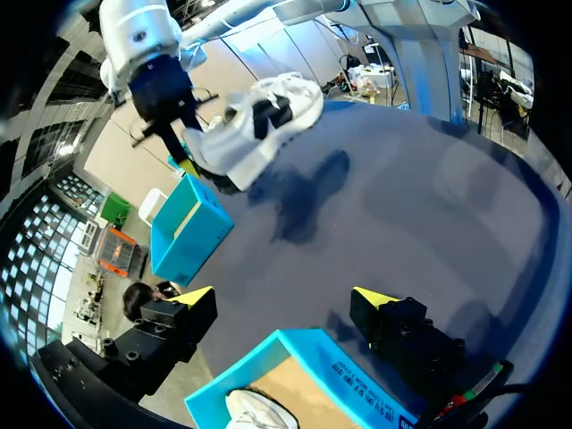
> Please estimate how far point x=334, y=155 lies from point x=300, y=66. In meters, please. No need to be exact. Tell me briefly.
About 2.37 m apart.
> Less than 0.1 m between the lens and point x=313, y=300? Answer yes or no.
no
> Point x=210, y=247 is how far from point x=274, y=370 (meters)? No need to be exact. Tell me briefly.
About 0.42 m apart.
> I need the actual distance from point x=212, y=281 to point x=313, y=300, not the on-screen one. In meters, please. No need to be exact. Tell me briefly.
Estimated: 0.33 m.
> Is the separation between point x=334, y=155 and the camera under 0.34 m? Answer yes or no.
no
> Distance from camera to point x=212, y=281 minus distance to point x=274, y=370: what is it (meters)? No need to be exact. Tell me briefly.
by 0.23 m
